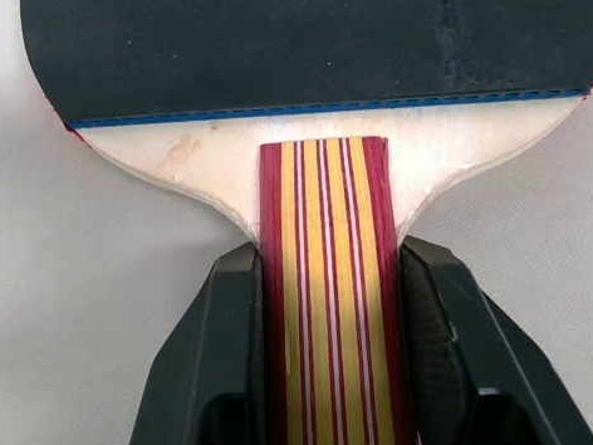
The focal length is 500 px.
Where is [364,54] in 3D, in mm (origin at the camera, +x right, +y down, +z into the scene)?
(15, -36, 107)

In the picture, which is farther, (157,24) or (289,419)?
(157,24)

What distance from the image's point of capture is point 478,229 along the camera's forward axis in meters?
0.118

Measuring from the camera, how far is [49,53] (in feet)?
0.354

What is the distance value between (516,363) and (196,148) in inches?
2.75

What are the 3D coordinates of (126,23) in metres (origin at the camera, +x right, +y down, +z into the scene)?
(-0.039, -0.045, 0.110)

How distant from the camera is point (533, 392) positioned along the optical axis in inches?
2.43

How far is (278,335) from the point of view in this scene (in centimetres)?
8.0

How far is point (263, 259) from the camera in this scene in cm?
8.7

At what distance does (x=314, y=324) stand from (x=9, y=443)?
72 mm

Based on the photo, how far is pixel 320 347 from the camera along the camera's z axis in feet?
0.261

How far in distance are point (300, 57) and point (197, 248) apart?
0.050 m

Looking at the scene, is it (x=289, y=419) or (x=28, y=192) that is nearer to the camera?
(x=289, y=419)

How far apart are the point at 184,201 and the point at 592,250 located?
0.313 ft

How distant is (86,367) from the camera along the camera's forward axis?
10.6 centimetres

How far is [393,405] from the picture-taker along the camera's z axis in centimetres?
7.8

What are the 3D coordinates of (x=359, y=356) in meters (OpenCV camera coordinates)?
(0.010, 0.021, 0.080)

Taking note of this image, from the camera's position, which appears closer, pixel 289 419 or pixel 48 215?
pixel 289 419

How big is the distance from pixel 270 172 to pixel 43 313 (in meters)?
0.062

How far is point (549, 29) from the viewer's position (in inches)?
4.21

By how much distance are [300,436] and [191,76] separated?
0.247ft
